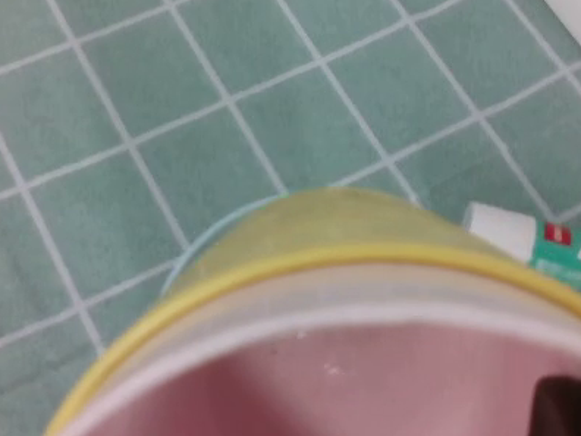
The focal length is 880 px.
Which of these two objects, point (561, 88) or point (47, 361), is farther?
point (561, 88)

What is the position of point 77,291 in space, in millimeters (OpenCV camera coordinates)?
(-73, 25, 302)

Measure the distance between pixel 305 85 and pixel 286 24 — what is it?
3.0 cm

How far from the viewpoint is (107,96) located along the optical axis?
1.107 feet

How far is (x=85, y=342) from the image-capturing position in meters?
0.294

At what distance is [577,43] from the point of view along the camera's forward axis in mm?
371

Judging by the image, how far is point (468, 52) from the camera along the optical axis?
36.3cm

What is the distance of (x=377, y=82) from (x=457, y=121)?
34 mm

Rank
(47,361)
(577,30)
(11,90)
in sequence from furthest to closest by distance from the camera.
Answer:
1. (577,30)
2. (11,90)
3. (47,361)

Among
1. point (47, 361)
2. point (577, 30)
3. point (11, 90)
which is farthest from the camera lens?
point (577, 30)

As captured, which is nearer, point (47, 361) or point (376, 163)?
point (47, 361)

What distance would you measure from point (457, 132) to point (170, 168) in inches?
4.38

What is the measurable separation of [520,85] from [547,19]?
0.037 meters

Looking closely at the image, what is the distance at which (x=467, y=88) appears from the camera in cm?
35.5

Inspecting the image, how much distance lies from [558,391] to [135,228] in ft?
0.735

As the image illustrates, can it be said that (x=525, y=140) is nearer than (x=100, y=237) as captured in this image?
No

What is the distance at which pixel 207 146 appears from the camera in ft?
1.090

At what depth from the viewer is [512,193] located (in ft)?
1.104

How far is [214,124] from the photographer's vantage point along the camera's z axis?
0.337 meters

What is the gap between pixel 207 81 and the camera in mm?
345

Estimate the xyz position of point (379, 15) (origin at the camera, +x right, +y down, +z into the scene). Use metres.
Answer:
(0.037, -0.084, 0.367)

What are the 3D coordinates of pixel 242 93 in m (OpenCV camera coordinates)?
(-0.019, -0.049, 0.344)

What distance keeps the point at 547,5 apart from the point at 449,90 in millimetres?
65
